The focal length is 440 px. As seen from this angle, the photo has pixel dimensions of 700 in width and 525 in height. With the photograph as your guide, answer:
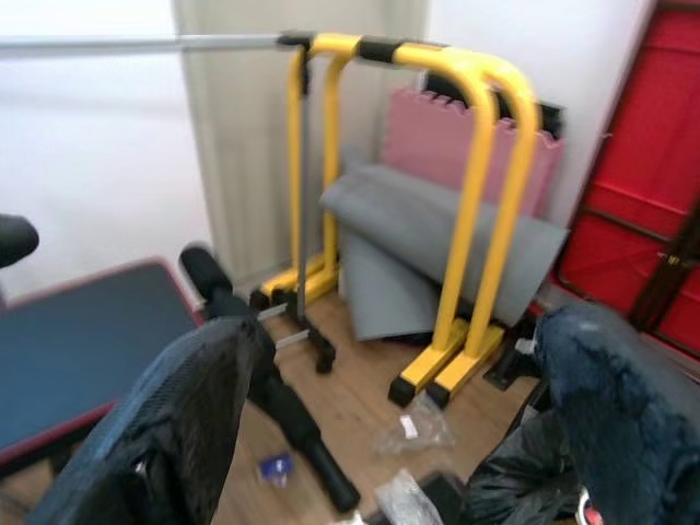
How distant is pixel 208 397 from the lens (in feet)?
0.252

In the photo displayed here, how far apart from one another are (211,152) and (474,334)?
0.732 metres

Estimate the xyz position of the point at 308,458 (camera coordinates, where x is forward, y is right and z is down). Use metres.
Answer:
(0.872, -0.083, 0.393)

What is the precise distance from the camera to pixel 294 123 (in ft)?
3.551

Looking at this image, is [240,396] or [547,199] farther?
[547,199]

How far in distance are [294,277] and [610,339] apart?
1.215 m

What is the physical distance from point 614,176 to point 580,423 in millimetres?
971

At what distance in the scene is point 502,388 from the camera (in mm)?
1026

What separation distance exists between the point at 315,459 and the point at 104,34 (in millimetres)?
896

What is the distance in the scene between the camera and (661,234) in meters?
0.862

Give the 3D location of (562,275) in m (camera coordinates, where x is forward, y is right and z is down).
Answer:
(1.048, 0.503, 0.037)

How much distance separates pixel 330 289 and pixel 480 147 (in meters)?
0.661

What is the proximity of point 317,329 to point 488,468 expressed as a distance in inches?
20.91

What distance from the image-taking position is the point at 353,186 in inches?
43.45

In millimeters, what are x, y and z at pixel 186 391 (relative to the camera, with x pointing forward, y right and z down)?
(71, -26, 21)

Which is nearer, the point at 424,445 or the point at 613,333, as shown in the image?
the point at 613,333

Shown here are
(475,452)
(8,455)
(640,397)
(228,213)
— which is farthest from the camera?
(228,213)

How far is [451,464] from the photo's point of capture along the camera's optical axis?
2.889ft

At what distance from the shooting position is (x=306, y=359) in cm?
109.8

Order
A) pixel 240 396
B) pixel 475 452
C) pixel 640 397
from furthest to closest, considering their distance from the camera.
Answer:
1. pixel 475 452
2. pixel 240 396
3. pixel 640 397

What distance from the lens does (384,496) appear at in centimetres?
83.0

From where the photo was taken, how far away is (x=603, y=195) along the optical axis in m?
0.923
